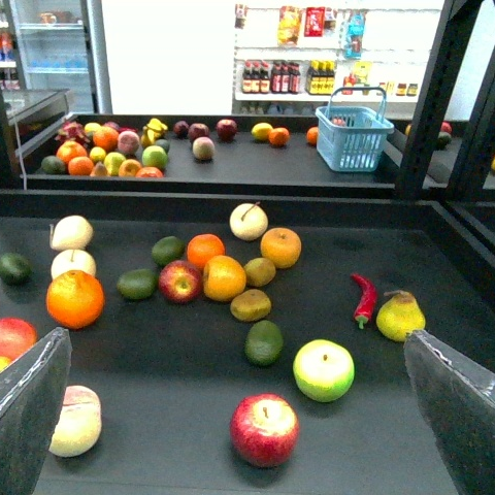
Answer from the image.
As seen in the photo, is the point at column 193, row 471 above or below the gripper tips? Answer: In the photo, the point at column 193, row 471 is below the gripper tips.
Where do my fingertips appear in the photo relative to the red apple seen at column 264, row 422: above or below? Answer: The fingertips appear above the red apple seen at column 264, row 422 in the photo.
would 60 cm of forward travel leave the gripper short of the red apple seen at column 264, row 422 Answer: No.
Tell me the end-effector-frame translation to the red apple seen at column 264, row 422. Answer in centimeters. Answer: The gripper should go 6.7 cm to the right, 35.3 cm down and 24.8 cm forward.
